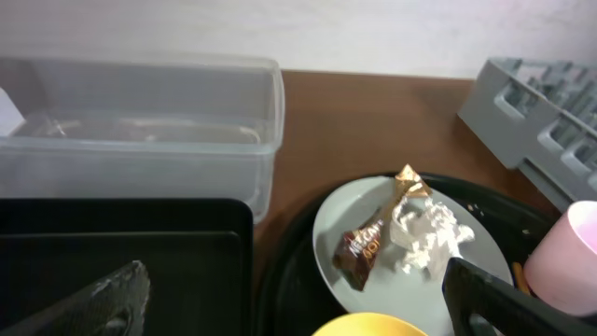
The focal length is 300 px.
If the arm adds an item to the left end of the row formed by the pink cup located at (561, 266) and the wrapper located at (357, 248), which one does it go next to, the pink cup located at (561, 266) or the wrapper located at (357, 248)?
the wrapper
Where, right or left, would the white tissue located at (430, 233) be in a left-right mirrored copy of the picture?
left
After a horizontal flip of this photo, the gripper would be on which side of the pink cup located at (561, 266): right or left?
right
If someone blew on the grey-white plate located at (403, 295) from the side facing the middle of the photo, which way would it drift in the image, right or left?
right
